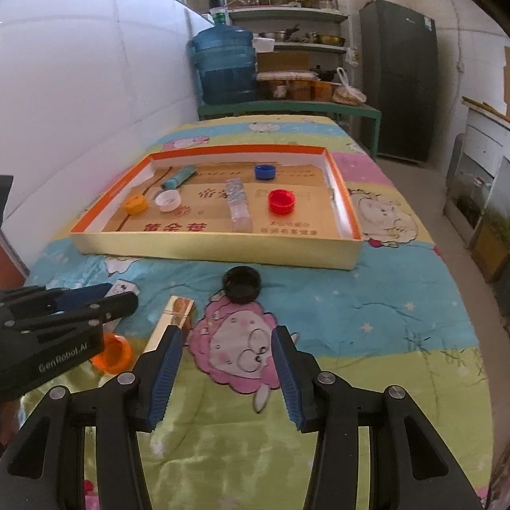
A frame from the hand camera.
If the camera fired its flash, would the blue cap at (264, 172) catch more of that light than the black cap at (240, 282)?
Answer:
no
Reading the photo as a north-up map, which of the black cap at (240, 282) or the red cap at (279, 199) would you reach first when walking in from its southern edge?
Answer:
the black cap
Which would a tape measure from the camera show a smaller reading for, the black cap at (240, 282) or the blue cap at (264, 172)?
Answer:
the black cap
